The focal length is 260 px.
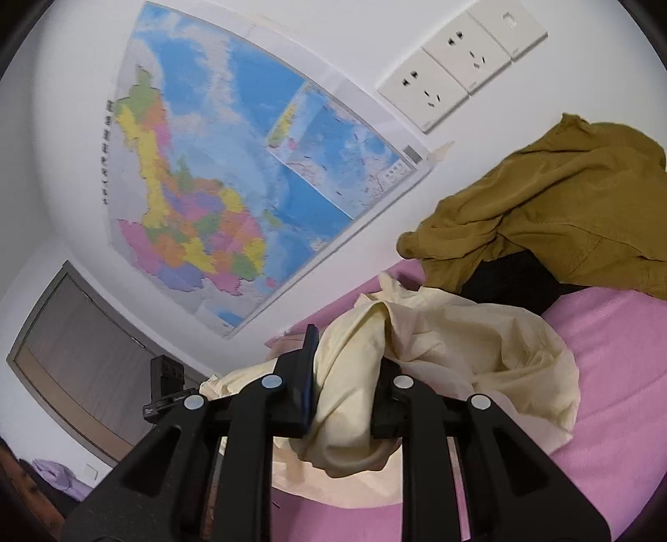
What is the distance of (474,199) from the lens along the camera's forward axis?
26.2cm

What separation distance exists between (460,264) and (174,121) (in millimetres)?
513

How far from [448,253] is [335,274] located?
0.273 meters

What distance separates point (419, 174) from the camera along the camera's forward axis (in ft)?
1.081

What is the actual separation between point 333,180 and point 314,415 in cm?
35.3

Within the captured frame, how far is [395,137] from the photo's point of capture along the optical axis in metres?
0.302

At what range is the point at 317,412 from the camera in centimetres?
7.4

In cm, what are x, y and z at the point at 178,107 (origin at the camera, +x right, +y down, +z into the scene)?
(-26.8, -28.9, 31.1)

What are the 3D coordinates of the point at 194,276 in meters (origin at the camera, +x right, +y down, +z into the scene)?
(-0.407, 0.006, 0.673)

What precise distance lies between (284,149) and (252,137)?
0.057 meters

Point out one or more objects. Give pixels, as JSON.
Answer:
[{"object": "olive-green garment", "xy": [562, 208]}, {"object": "smooth pink bed sheet", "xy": [625, 375]}]

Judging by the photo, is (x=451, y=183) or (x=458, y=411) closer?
(x=458, y=411)

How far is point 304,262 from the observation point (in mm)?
515

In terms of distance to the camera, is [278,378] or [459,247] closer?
[278,378]

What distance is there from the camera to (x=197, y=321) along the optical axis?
0.908 m

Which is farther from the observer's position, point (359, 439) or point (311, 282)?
point (311, 282)

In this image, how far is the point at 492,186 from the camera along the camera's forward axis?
0.254m

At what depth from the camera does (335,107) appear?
29.0cm
